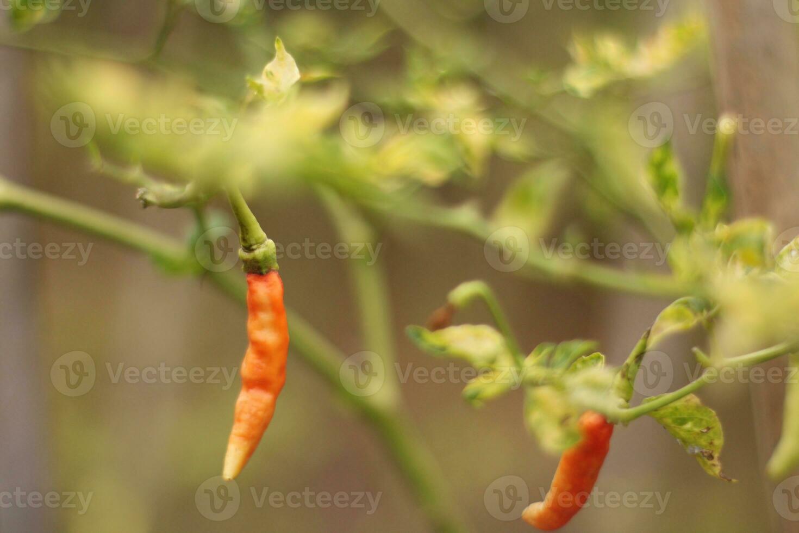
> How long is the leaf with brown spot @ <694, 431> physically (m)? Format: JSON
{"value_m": 0.022}
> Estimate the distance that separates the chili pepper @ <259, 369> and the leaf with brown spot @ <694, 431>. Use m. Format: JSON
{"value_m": 0.085}
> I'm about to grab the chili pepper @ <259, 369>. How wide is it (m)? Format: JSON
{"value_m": 0.008}
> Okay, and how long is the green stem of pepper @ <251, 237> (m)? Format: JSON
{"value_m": 0.018}
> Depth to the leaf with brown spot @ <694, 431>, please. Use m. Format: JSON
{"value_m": 0.218}
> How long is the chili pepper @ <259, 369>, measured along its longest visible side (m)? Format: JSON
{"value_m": 0.040}
